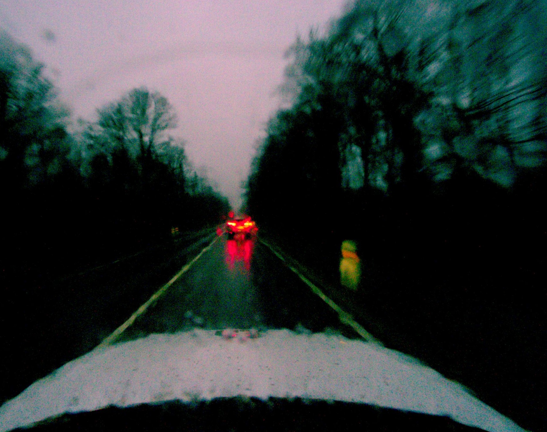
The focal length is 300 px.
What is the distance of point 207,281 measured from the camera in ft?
22.8

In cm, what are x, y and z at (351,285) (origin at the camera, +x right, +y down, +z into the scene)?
(164, 149, 663)

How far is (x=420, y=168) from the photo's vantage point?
17164 millimetres

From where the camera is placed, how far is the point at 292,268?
30.3ft

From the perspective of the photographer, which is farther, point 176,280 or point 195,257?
point 195,257

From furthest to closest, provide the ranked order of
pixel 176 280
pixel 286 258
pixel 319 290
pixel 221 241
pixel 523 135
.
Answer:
pixel 221 241 > pixel 523 135 > pixel 286 258 > pixel 176 280 > pixel 319 290

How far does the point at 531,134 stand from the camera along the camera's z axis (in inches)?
472

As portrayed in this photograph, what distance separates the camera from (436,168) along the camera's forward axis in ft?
52.3

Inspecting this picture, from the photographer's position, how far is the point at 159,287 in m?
6.24

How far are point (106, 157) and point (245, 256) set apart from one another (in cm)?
1950

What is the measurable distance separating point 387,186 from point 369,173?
22.1ft

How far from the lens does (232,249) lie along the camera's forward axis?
2229 centimetres

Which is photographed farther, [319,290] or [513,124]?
[513,124]

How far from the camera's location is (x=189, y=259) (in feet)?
33.1

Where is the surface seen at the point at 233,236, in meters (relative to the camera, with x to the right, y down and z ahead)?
(-3.15, 1.62, 22.27)

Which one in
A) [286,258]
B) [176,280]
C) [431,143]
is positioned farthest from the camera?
[431,143]

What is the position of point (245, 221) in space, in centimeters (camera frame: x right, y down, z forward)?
(-226, 44, 2249)

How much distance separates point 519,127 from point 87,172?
29.2m

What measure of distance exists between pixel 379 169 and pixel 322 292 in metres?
23.3

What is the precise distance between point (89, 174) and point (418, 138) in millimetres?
25851

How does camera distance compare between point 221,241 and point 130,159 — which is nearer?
point 221,241

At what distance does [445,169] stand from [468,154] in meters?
5.32

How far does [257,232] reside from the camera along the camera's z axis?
74.1 ft
